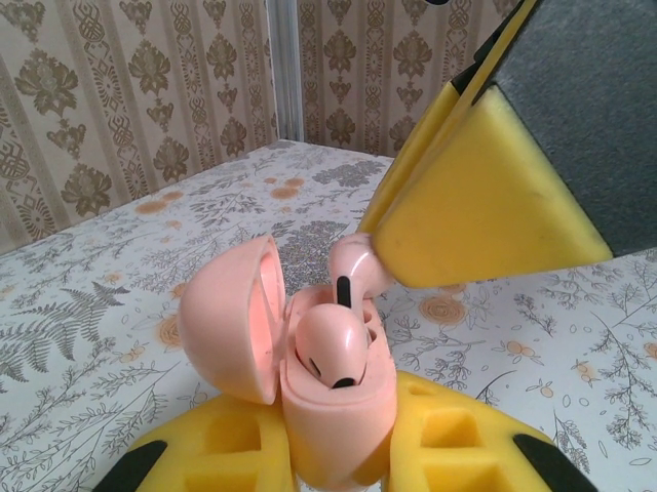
<question>which is smaller irl, the earbud at pixel column 332, row 335 or the lid at pixel column 233, row 301</question>
<answer>earbud</answer>
<question>When the earbud at pixel column 332, row 335 is moved to the lid at pixel column 233, row 301, does it go right or left in the photo?</question>
<answer>left</answer>
